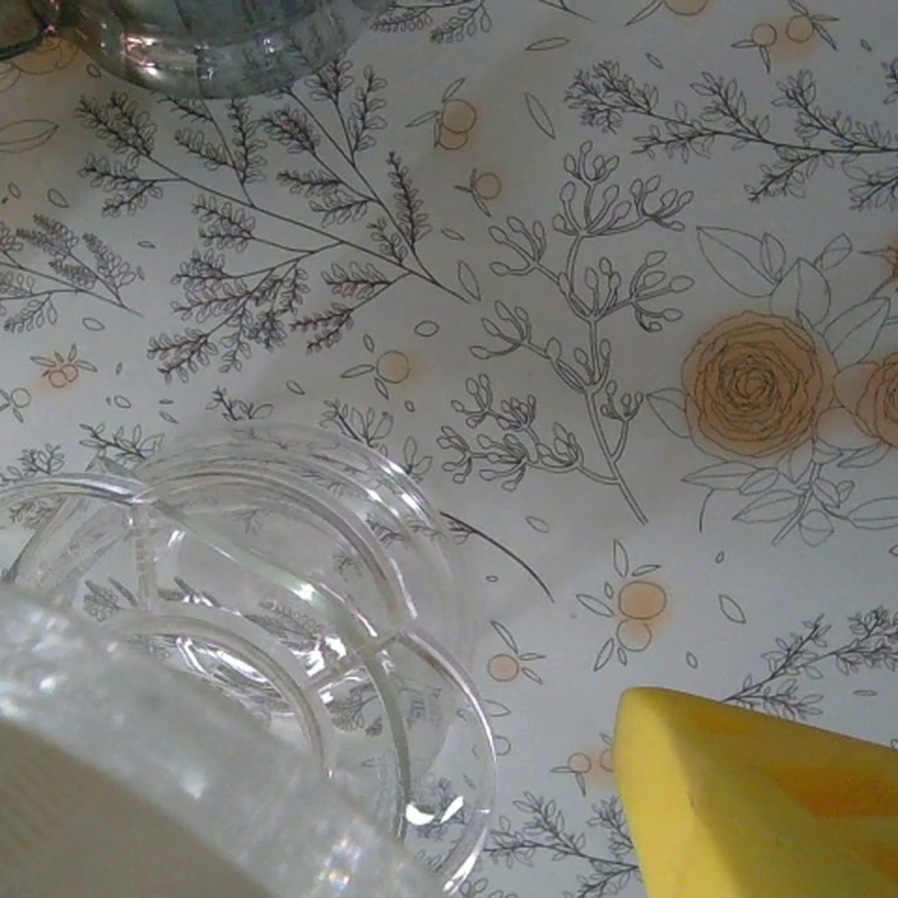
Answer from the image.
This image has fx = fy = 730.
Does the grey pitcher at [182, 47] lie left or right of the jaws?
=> left
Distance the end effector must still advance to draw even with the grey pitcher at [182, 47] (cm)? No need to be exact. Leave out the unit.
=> 13
